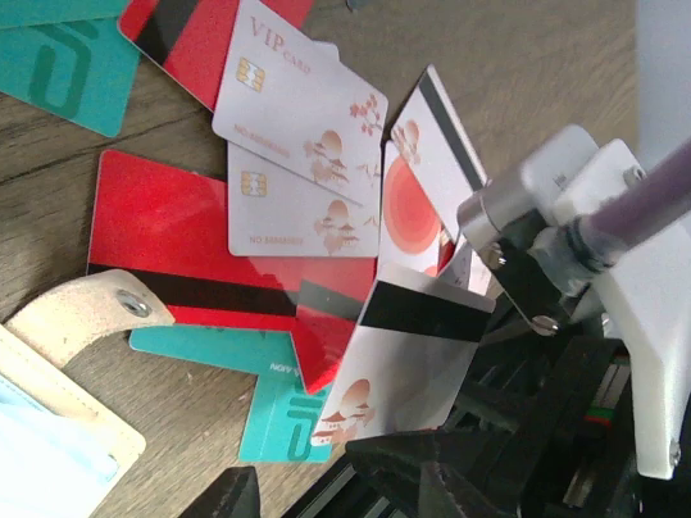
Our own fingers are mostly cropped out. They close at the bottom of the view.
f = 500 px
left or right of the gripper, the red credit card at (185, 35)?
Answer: The answer is left.
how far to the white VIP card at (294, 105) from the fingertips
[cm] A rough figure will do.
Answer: Something like 16 centimetres.
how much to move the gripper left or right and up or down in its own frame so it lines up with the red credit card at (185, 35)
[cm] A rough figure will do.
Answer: Aligning the claw with the red credit card at (185, 35) in gripper coordinates takes 5 centimetres to the left and 9 centimetres up.
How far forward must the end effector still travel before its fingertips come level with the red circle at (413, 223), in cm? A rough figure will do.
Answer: Roughly 19 centimetres.
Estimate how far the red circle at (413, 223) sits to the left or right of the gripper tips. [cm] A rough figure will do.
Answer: About 4 centimetres to the right.
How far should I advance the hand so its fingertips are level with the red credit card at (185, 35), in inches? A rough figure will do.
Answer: The red credit card at (185, 35) is 5 inches ahead.
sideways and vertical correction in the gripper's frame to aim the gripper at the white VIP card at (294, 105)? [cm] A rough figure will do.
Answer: Aligning the claw with the white VIP card at (294, 105) in gripper coordinates takes 2 centimetres to the left and 6 centimetres up.
